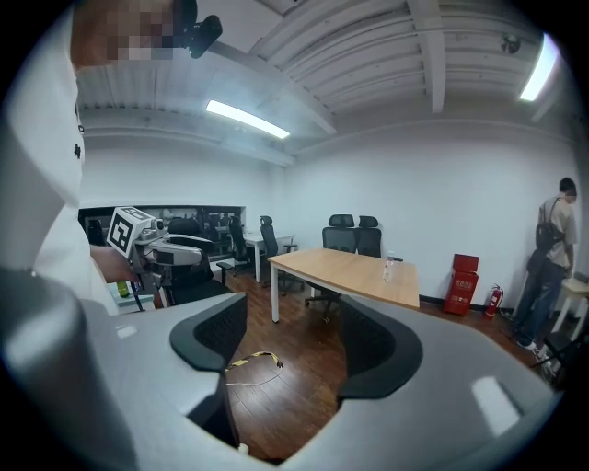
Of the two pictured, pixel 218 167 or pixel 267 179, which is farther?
pixel 267 179

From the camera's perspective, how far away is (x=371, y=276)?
0.665 meters

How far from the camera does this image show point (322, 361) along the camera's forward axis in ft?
2.180

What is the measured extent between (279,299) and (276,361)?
0.700 m

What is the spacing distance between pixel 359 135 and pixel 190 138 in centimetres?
232.5

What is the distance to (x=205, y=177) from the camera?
176.8 centimetres

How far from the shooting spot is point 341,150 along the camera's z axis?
1.754 metres

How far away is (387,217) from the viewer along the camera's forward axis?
1.479m

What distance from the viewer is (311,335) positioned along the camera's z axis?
2.890ft

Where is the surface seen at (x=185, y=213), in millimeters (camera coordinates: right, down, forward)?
(-1555, -279, 1653)

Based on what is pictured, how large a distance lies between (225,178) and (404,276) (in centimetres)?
244.4

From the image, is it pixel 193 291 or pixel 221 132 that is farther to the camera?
pixel 221 132

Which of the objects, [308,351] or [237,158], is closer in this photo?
[308,351]

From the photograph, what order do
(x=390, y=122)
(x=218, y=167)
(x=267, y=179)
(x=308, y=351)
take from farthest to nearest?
(x=267, y=179) > (x=218, y=167) > (x=390, y=122) > (x=308, y=351)

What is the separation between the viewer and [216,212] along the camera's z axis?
1.961 meters

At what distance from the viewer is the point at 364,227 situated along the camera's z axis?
1447mm

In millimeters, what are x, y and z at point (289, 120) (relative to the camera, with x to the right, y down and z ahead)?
(-94, -1644, 1686)

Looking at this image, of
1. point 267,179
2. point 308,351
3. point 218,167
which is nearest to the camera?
point 308,351

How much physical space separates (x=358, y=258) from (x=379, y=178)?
1.147 metres

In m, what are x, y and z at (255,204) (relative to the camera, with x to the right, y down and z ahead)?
(-0.726, -0.520, 2.413)

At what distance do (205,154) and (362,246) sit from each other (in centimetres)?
248.4

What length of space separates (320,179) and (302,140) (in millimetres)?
812

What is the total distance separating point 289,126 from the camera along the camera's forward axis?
1833mm
